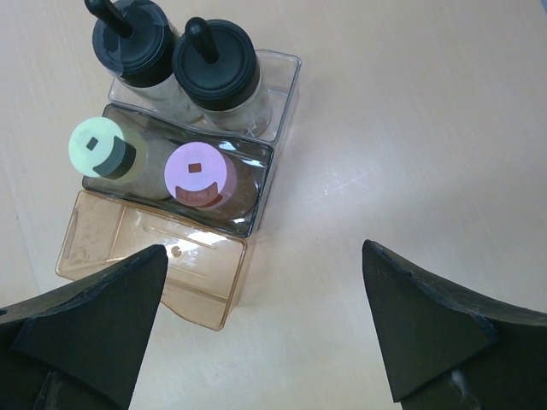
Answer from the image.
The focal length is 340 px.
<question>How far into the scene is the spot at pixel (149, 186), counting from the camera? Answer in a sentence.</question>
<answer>The distance between the lens and the spot at pixel (149, 186) is 29.9 cm.</answer>
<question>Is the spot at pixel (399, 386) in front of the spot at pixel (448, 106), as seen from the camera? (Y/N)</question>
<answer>Y</answer>
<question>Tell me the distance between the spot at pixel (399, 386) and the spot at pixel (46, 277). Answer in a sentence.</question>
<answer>A straight line from the spot at pixel (399, 386) to the spot at pixel (46, 277) would be 38.8 cm long.</answer>
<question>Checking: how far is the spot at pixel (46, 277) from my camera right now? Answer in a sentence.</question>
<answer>Seen from the camera, the spot at pixel (46, 277) lies at a depth of 36.4 cm.</answer>
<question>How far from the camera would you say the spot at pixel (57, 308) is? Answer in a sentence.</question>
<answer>The distance between the lens and the spot at pixel (57, 308) is 7.9 cm.</answer>
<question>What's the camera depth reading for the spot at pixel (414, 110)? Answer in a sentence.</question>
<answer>The spot at pixel (414, 110) has a depth from the camera of 33.7 cm.</answer>
